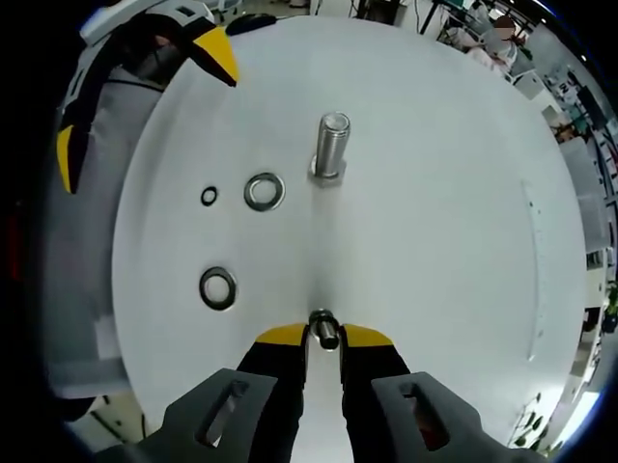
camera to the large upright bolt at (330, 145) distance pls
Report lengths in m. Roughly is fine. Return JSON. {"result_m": 0.12}
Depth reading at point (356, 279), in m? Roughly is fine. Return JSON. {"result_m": 0.15}
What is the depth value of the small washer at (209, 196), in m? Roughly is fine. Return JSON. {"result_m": 0.16}
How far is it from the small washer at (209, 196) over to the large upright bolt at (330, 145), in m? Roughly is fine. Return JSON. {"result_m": 0.12}
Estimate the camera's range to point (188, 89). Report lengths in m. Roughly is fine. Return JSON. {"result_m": 0.19}
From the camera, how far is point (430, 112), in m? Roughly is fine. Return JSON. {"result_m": 0.20}
